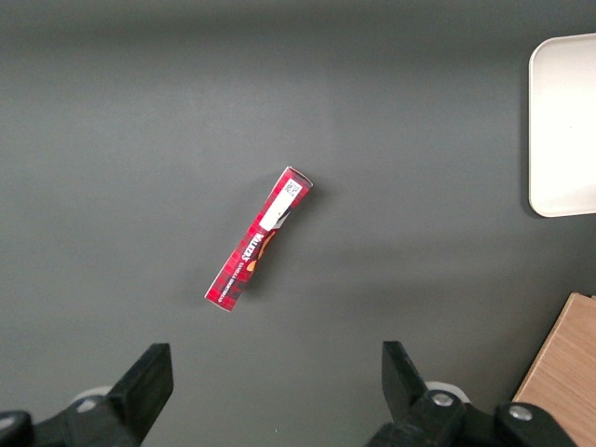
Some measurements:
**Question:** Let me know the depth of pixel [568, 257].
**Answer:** It's roughly 57.6 cm from the lens.

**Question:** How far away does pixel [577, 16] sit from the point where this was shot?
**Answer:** That's 51.9 cm.

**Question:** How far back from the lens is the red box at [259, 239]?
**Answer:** 49.7 cm, roughly.

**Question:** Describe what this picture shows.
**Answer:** A narrow red patterned box lies on a plain grey surface, with a white rounded-corner object and a wood-grain item at the right edge and two black gripper parts at the bottom.

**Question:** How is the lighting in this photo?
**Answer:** The lighting is fairly dim and soft, with faint shadows on the surface.

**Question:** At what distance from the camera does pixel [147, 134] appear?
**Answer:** I'd say 54.2 cm.

